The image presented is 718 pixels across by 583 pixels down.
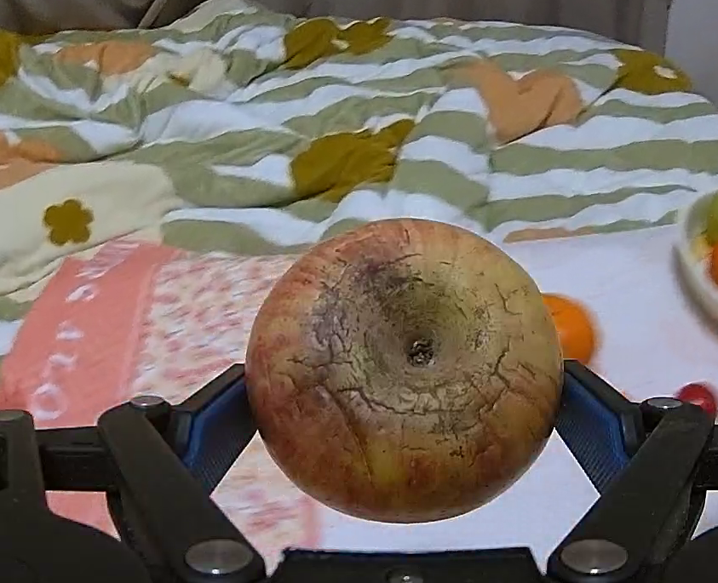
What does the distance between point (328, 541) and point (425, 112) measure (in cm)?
76.3

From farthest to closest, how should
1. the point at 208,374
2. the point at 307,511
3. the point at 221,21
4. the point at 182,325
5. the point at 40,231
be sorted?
the point at 221,21 > the point at 40,231 > the point at 182,325 > the point at 208,374 > the point at 307,511

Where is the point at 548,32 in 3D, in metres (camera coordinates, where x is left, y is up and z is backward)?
(-0.410, 0.562, -1.267)

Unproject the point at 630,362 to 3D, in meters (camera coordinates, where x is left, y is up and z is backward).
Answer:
(-0.169, -0.047, -0.374)

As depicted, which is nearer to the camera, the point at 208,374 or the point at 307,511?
the point at 307,511

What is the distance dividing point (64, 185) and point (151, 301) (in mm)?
455

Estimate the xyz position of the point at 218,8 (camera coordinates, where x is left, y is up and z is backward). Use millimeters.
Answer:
(316, 608, -1268)

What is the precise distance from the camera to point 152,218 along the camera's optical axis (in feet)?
2.541

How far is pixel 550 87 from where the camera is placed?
1.000 m

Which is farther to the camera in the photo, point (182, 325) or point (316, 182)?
point (316, 182)

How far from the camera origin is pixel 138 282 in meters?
0.424

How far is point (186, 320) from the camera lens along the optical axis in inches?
15.90

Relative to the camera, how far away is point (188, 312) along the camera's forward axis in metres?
0.409

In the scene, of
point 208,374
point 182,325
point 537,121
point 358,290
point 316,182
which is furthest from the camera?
point 537,121

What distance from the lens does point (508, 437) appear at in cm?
11.9

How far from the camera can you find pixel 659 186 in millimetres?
811

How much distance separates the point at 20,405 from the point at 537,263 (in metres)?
0.357

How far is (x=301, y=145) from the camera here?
2.938ft

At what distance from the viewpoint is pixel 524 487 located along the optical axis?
31.4 cm

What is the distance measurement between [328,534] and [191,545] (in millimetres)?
246

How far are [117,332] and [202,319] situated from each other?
57mm

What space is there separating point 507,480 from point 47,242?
737mm

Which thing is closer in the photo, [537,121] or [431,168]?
[431,168]
